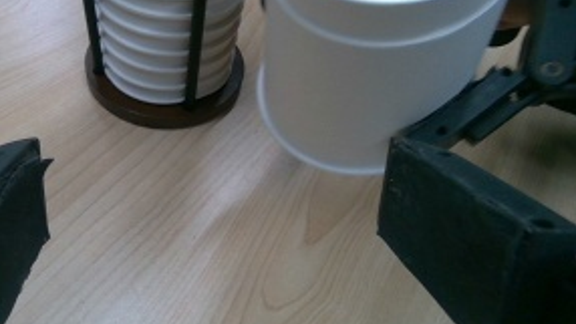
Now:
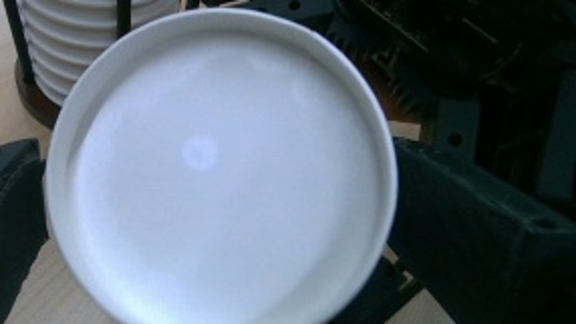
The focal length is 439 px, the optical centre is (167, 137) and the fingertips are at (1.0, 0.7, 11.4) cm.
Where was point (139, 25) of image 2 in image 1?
[213, 15]
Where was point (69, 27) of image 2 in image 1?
[145, 18]
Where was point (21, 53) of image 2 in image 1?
[93, 45]
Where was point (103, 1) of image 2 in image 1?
out of view
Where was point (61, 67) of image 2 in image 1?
[133, 57]
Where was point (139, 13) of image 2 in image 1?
[213, 5]
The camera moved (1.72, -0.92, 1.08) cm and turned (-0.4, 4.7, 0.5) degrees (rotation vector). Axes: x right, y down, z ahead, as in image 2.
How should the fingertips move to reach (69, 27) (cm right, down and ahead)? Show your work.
In image 1: (145, 18)
Lens distortion: small
With the camera's turn undone = (145, 18) rotated by (0.4, -4.7, -0.5) degrees = (108, 14)
Parallax in x = 108 − 69 = 39 px
Pixels from centre = 108 − 167 = -59 px
Depth = (focal length × move right − pixels from centre × move ahead) / parallax = (439 × 1.72 − (-59) × 1.08) / 39 = (755.08 − (-63.72)) / 39 = 818.8 / 39 = 21.0 cm
Right of the camera = (x − centre x) × depth / focal length = (69 − 167) × 21.0 / 439 = -4.7 cm
Down from the camera = (y − centre y) × depth / focal length = (27 − 137) × 21.0 / 439 = -5.3 cm
From the fingertips = (right, down, depth) − fingertips = (-4.7, -5.3, 21.0) − (1.0, 0.7, 11.4) = (-5.7, -6.0, 9.6) cm
Between the fingers? no
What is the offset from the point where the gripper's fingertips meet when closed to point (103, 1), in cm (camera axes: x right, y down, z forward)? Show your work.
In image 1: out of view, so can't triangulate
Depth ≈ 20.0 cm
Right of the camera = (x − centre x) × depth / focal length = (103 − 167) × 20.0 / 439 = -2.9 cm
Down from the camera = (y − centre y) × depth / focal length = (1 − 137) × 20.0 / 439 = -6.2 cm
From the fingertips = (right, down, depth) − fingertips = (-2.9, -6.2, 20.0) − (1.0, 0.7, 11.4) = (-3.9, -6.9, 8.6) cm
Between the fingers? no
